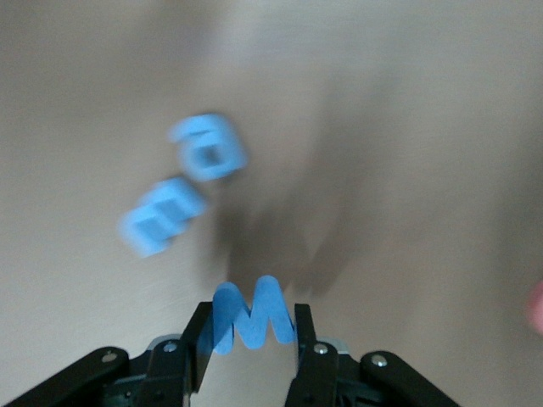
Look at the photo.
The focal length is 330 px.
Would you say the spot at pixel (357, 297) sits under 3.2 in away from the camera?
no
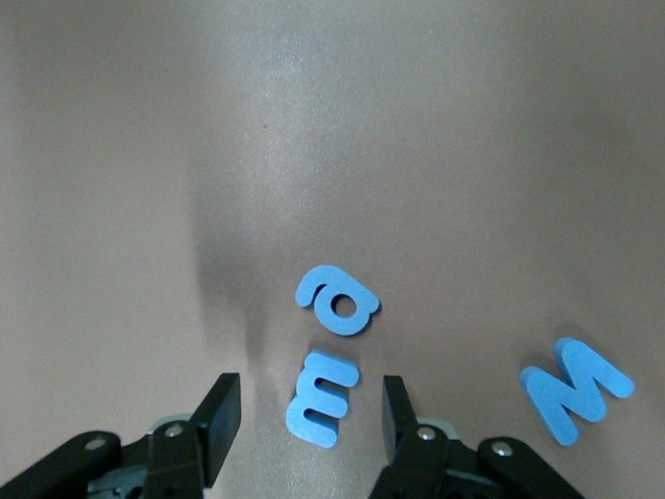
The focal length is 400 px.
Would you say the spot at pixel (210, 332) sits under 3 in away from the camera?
no
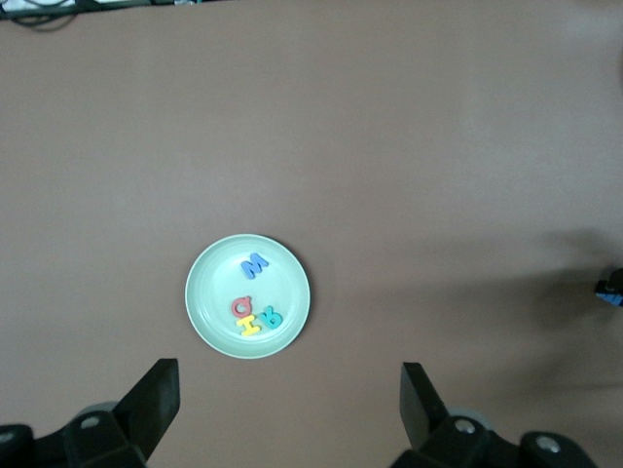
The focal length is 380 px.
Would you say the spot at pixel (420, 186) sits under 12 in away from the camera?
no
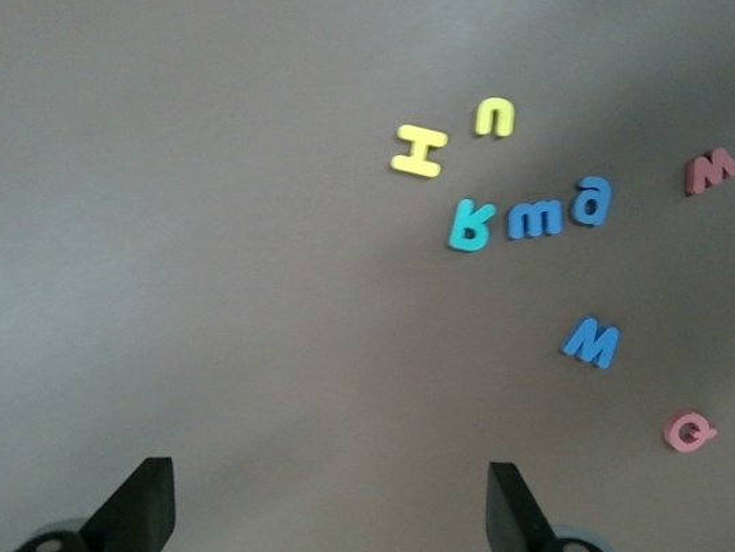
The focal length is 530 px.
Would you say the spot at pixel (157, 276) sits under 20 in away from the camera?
yes
